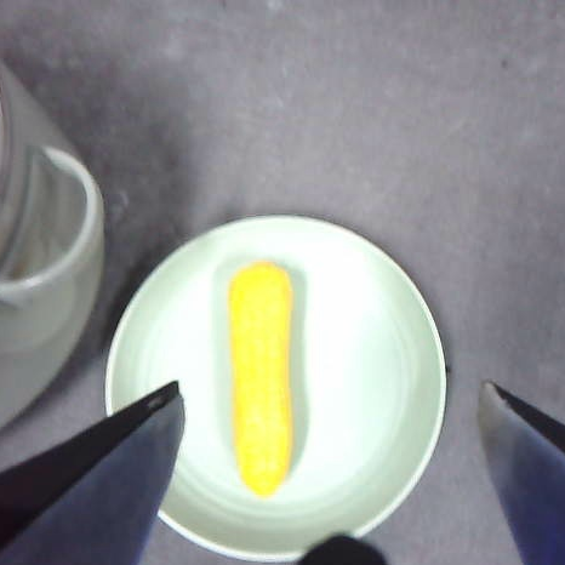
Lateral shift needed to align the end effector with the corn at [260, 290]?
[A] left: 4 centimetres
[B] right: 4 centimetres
[A] left: 4 centimetres

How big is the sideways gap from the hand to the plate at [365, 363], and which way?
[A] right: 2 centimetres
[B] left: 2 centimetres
[A] right: 2 centimetres

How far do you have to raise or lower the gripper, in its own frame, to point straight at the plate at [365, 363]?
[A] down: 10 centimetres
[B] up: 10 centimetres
[A] down: 10 centimetres

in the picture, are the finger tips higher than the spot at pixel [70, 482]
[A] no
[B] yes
[B] yes

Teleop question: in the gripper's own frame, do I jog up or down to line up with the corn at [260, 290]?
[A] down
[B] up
[A] down

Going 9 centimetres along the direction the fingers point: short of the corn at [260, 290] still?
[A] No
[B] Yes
[B] Yes

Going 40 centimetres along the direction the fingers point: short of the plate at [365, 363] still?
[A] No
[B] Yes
[A] No

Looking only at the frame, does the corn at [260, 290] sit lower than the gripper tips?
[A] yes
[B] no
[B] no

